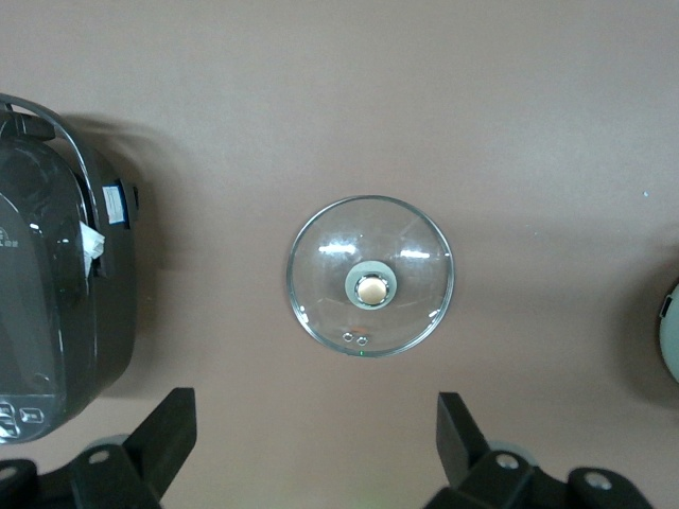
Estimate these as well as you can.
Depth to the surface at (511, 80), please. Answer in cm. The camera is 54.8 cm from the surface at (511, 80).
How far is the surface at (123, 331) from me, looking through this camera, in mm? Somewhere near 539 mm.
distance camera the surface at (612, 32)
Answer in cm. Close to 53.7 cm.
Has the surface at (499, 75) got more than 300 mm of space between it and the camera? yes
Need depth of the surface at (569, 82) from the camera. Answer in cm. 54.8 cm, roughly.
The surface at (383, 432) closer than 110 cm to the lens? yes
